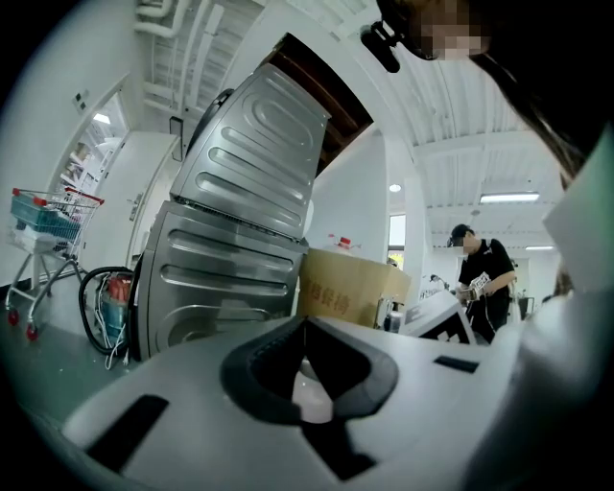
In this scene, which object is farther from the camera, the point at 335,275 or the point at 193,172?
the point at 335,275

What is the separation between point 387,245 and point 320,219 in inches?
30.82

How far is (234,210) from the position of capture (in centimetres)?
40.0

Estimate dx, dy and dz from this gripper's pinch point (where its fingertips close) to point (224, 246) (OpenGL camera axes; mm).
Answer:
(-244, 50, -276)

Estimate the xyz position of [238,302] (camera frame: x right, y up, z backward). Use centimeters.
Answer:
(-21.3, -17.8, -41.0)

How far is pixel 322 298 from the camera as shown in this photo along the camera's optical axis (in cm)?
70.3

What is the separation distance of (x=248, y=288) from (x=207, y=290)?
4.95 inches

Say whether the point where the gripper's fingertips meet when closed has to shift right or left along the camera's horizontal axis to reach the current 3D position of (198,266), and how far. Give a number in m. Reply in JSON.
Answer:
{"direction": "left", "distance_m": 0.301}

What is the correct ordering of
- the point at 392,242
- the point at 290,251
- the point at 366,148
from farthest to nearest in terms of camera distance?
the point at 392,242 > the point at 366,148 > the point at 290,251

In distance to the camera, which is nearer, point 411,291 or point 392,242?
point 411,291

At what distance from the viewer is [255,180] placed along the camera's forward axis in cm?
44.0

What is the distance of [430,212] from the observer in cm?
287.2

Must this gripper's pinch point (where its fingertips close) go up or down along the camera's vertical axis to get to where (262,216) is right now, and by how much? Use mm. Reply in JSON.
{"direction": "up", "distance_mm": 151}

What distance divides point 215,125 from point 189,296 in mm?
518

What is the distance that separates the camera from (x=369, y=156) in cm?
135.5

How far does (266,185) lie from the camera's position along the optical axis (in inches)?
18.31

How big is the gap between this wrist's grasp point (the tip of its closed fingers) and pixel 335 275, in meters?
0.604

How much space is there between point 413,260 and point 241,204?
1.953 meters

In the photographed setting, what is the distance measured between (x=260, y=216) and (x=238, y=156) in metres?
0.208

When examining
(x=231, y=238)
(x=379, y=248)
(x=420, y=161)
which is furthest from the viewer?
(x=420, y=161)

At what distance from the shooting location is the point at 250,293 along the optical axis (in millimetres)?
438

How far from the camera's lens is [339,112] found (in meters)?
1.181

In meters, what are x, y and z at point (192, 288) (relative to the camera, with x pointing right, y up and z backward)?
(-0.308, -0.115, -0.322)

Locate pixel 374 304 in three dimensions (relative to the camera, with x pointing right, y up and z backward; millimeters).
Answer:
(276, -239, -533)

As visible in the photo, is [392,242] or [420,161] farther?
[392,242]

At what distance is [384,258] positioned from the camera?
1.088m

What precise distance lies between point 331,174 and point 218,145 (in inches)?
62.03
